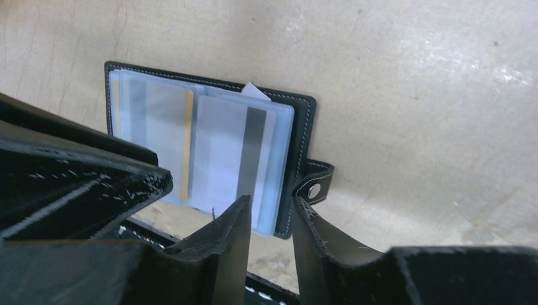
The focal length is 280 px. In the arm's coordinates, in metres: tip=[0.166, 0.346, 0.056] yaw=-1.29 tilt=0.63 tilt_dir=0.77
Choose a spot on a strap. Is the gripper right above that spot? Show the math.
Strap: at (307, 187)
Going straight down, the gripper lands at: (289, 182)
Offset right in the image ≈ 0.018 m
Offset up in the image ≈ 0.009 m
Image right, in the arm's axes = (cos(yaw), sin(yaw)) = (cos(-1.29), sin(-1.29)) = (0.277, -0.961)
Image up, in the arm's axes = (-sin(yaw), cos(yaw)) = (0.961, 0.277)
Move = offset right × image right + offset up × image up = 0.018 × (0.277, -0.961) + 0.009 × (0.961, 0.277) = (0.014, -0.015) m
Target = tip + move = (0.166, 0.346) + (0.014, -0.015) = (0.180, 0.331) m
Distance to move = √(0.014² + (-0.015)²) = 0.021 m
Lined up (within 0.02 m)? 0.021 ≥ 0.02, so no
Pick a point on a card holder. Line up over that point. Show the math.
Card holder: at (219, 89)
Going straight down, the gripper lands at: (289, 182)
Offset right in the image ≈ -0.046 m
Offset up in the image ≈ 0.059 m
Image right, in the arm's axes = (cos(yaw), sin(yaw)) = (cos(-1.29), sin(-1.29)) = (0.277, -0.961)
Image up, in the arm's axes = (-sin(yaw), cos(yaw)) = (0.961, 0.277)
Move = offset right × image right + offset up × image up = -0.046 × (0.277, -0.961) + 0.059 × (0.961, 0.277) = (0.044, 0.061) m
Target = tip + move = (0.166, 0.346) + (0.044, 0.061) = (0.210, 0.407) m
Distance to move = √(0.044² + 0.061²) = 0.075 m
Already lined up (within 0.02 m)? 0.075 ≥ 0.02, so no
